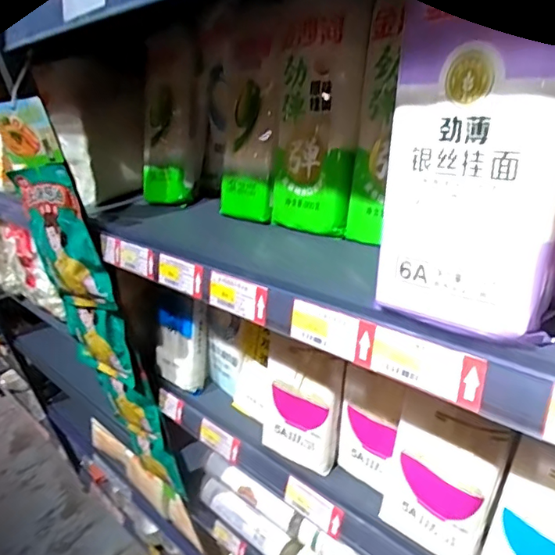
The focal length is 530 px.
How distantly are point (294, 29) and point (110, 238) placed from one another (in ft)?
1.269

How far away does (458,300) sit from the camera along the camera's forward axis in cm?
37.5

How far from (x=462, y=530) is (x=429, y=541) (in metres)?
0.043

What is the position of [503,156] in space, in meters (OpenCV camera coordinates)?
(0.144, -0.077, 0.333)

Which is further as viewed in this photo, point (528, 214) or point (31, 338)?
point (31, 338)

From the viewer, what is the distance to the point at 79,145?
0.949 metres

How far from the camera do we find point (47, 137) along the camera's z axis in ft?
2.505

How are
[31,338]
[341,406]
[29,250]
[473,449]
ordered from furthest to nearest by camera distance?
1. [31,338]
2. [29,250]
3. [341,406]
4. [473,449]

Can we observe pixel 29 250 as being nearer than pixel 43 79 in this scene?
No

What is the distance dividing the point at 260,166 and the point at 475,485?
43.9 cm

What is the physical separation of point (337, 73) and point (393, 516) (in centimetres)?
48.8

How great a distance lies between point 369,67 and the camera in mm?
550

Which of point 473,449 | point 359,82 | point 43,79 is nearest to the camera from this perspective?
point 473,449

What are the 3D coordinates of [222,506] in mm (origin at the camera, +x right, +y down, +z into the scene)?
(-106, 438, 1007)

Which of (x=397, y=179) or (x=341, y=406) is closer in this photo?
(x=397, y=179)

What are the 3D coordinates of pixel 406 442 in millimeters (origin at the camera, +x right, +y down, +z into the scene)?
(138, 176, 561)

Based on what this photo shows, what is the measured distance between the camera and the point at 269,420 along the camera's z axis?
0.728m

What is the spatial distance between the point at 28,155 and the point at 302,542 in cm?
78.1

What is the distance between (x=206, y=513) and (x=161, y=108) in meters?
0.790

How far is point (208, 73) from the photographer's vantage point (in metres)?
0.804

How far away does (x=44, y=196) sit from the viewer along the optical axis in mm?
812

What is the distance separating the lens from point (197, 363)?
884mm

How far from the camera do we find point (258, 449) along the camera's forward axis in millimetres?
752
